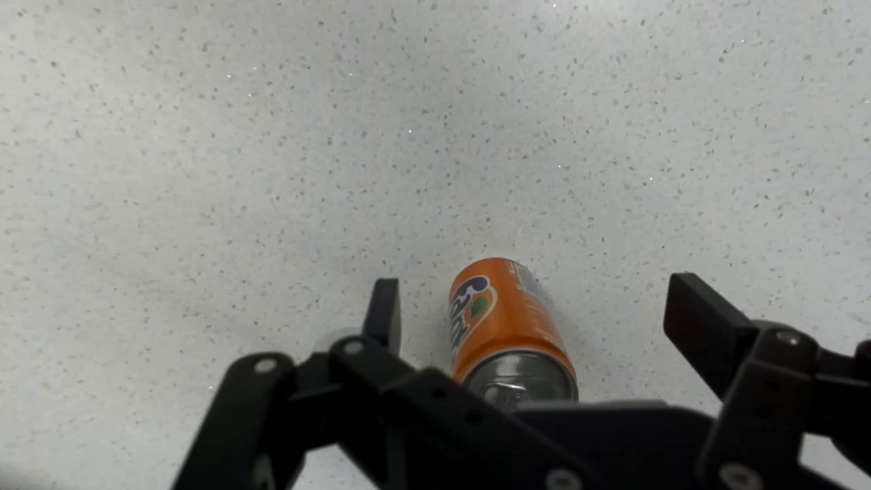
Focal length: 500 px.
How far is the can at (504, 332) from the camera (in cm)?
24.5
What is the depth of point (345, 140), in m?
0.284
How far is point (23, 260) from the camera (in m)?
0.305
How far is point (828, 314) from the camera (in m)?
0.323
